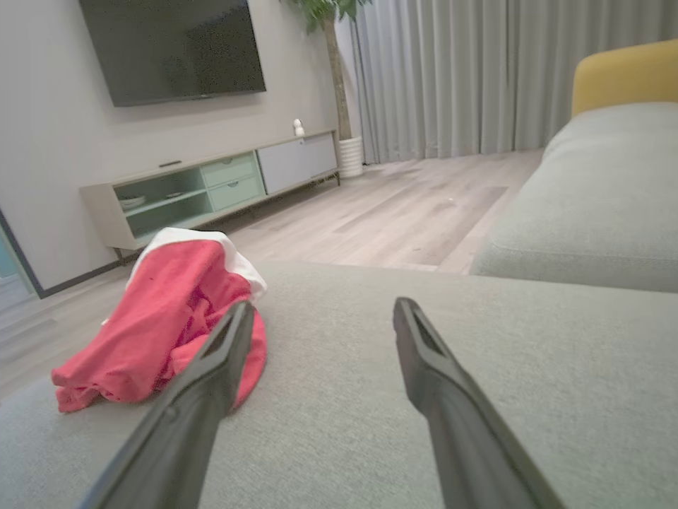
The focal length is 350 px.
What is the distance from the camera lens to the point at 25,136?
1687mm

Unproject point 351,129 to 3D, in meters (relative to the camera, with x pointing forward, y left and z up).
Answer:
(3.917, -0.128, 1.351)

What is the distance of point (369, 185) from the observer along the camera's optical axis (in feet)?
10.03

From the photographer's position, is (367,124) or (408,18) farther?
(367,124)

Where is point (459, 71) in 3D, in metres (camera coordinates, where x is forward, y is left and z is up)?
(3.442, -1.123, 1.707)

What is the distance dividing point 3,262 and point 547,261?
129.08 inches

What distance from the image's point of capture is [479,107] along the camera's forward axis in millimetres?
3476

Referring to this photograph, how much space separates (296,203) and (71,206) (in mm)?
1544

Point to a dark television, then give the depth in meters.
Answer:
(176, 46), 2.234 meters

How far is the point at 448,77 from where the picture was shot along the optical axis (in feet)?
11.51

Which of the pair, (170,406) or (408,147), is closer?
(170,406)

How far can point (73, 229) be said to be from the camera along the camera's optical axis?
188.7cm

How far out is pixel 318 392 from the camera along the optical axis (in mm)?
267

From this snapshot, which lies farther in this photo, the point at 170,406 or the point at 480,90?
the point at 480,90

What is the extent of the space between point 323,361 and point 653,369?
9.27 inches

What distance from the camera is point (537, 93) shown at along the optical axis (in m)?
3.20

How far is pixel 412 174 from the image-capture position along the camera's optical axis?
3222 mm

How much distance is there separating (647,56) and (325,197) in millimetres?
2160
